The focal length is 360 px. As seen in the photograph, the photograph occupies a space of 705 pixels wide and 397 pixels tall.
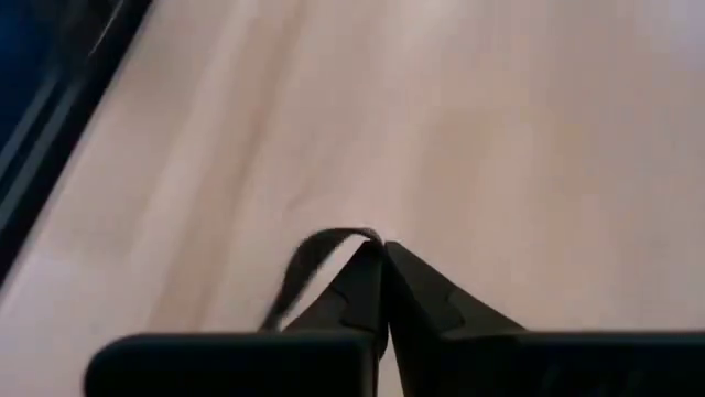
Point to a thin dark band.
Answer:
(314, 253)

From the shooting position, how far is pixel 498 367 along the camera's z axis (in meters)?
0.04

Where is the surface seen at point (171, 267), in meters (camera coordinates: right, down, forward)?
(-0.091, 0.035, 0.180)

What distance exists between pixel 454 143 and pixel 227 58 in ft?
0.49

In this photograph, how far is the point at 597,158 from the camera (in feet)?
0.78

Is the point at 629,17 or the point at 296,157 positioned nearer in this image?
the point at 296,157

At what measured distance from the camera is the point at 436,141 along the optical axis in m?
0.22

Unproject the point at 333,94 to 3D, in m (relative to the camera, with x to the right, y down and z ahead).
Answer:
(-0.011, -0.063, 0.220)

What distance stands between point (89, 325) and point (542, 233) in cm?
24.9

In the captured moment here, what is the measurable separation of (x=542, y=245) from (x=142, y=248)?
0.735 feet

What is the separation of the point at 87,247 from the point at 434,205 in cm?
18.5

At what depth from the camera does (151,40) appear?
212mm

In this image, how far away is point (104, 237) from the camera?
0.590 ft

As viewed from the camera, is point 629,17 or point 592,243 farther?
point 629,17

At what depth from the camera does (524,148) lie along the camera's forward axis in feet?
0.76

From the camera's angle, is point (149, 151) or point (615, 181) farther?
point (615, 181)

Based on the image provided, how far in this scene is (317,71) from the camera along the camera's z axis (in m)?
0.22

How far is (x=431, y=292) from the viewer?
2.86 inches
